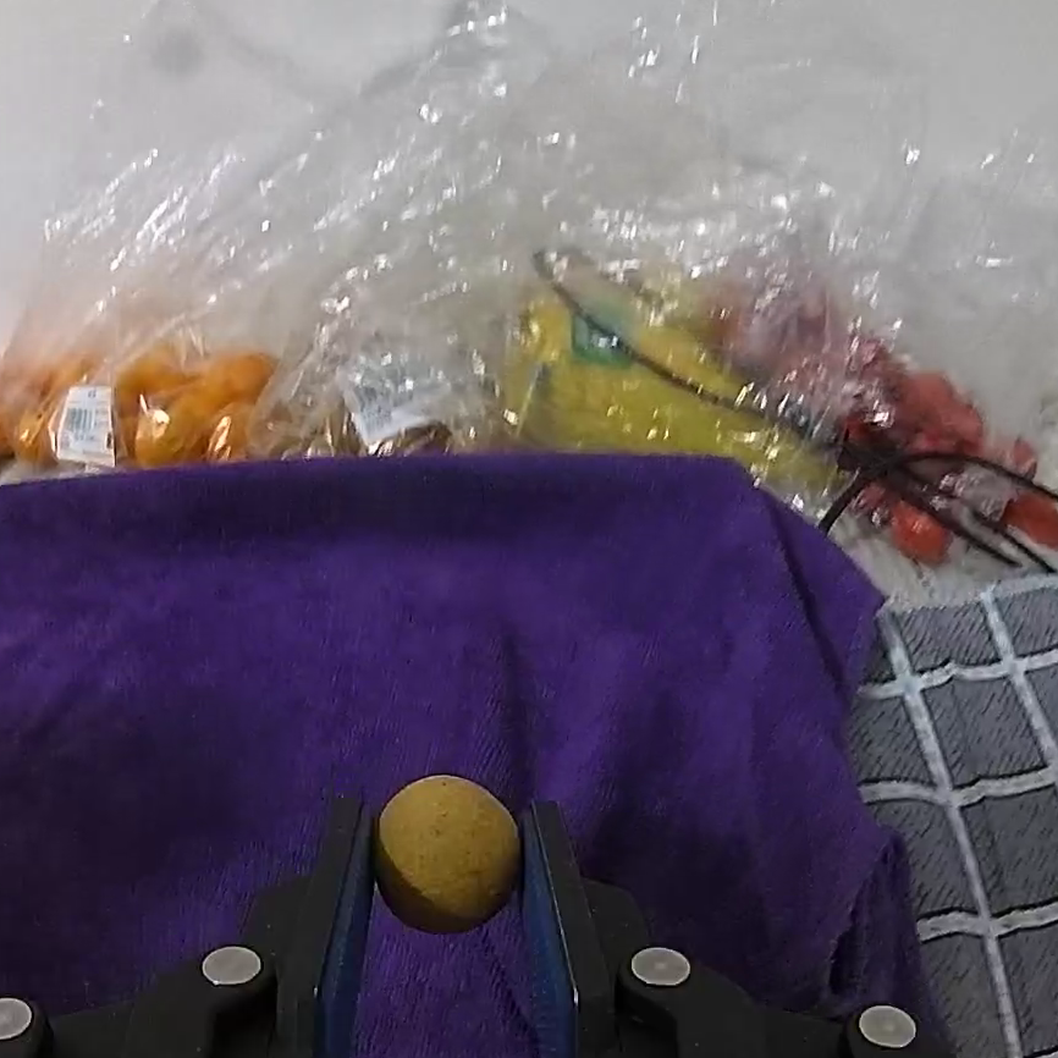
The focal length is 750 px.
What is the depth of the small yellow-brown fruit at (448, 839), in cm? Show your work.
Physical span ≈ 2.5 cm
Edges: (448, 776), (448, 933)
Span in the image = 933 − 776 = 157 px
Depth = focal length × physical span ÷ span in the image = 750 × 2.5 ÷ 157 = 11.9 cm
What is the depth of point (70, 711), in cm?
22.2
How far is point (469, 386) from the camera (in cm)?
27.0
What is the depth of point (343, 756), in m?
0.20
